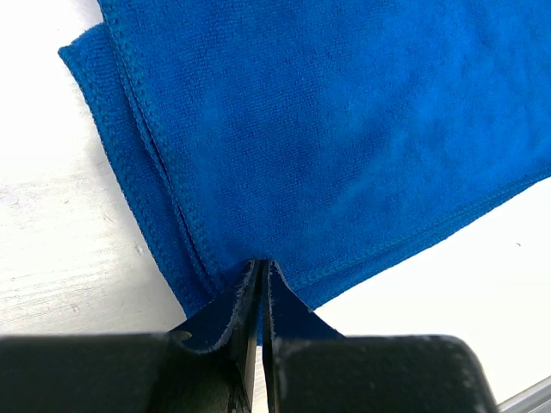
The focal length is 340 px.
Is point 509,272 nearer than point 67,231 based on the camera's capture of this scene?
No

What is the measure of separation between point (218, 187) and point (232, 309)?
5.8cm

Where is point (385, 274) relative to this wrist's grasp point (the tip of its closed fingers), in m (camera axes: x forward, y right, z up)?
(0.041, 0.067, -0.013)

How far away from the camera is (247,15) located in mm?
123

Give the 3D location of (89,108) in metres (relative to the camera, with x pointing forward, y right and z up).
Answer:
(0.123, -0.071, 0.037)

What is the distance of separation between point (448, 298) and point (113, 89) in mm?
215

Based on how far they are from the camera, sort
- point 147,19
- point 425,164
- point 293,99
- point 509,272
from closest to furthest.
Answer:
1. point 147,19
2. point 293,99
3. point 425,164
4. point 509,272

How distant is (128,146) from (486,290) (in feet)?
0.767

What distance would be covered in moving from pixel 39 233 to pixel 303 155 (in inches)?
4.21

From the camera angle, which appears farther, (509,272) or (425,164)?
(509,272)

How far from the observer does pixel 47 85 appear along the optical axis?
117 mm

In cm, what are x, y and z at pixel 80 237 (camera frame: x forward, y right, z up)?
(12.9, -7.8, -1.1)

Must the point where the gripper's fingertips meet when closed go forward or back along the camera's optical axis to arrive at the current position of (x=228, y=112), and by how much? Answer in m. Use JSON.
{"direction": "back", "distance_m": 0.019}

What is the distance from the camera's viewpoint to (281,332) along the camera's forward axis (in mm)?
74

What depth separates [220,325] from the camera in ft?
0.257

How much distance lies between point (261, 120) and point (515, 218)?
192 millimetres

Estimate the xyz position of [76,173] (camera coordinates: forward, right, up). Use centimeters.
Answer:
(12.5, -7.7, 1.4)

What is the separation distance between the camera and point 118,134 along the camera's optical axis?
11.8 cm

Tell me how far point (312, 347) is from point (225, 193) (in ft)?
0.353

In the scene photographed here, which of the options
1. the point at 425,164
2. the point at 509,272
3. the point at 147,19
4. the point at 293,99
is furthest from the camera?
the point at 509,272

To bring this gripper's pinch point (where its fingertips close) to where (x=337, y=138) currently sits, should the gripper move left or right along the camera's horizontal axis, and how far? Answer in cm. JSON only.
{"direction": "right", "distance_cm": 3.3}

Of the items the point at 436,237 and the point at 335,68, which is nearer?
the point at 335,68

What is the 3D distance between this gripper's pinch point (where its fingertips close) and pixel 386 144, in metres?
0.080

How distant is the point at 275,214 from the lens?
14.5cm

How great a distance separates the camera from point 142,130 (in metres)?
0.119

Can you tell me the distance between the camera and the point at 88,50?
11.1 centimetres

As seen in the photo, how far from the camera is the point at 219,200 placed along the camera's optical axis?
0.135m
